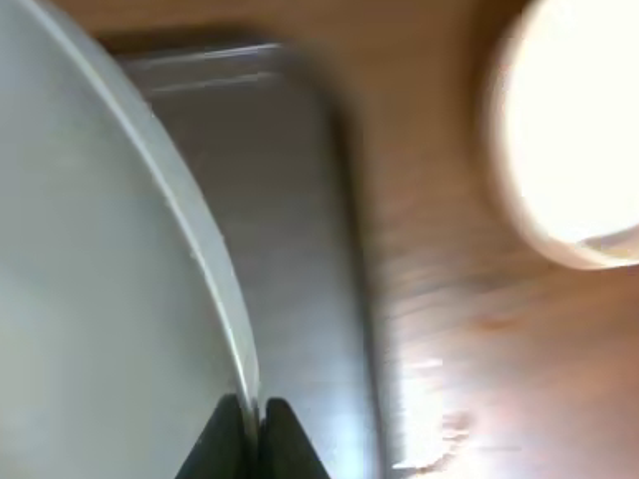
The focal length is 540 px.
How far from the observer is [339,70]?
294 millimetres

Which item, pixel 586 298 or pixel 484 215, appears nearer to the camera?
pixel 484 215

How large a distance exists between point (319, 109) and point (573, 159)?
0.581 ft

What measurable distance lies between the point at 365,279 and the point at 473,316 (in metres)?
0.08

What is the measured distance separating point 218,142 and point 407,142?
112mm

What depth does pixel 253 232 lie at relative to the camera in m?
0.28

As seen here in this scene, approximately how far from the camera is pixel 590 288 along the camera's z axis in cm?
38.6

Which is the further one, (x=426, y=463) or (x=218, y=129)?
(x=426, y=463)

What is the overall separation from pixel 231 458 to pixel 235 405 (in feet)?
0.06

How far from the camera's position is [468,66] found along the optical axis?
329 mm

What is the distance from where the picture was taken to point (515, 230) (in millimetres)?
355

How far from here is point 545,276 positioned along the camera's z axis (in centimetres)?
36.8

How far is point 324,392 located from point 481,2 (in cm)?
24.7

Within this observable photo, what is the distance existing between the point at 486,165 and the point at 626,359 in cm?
18.3

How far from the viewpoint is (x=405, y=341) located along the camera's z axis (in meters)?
0.33

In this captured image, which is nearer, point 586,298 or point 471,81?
point 471,81

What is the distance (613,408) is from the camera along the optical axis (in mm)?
404

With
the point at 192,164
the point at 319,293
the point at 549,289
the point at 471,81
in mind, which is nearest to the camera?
the point at 192,164

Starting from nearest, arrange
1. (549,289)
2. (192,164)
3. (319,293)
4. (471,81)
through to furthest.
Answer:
(192,164), (319,293), (471,81), (549,289)

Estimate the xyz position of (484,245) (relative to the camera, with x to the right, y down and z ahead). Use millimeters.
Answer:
(100, 3, 346)

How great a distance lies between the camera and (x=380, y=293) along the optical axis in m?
0.32

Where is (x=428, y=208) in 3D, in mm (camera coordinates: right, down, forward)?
(63, -18, 326)

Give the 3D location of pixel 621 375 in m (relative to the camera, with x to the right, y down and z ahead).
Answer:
(0.210, 0.095, 0.405)
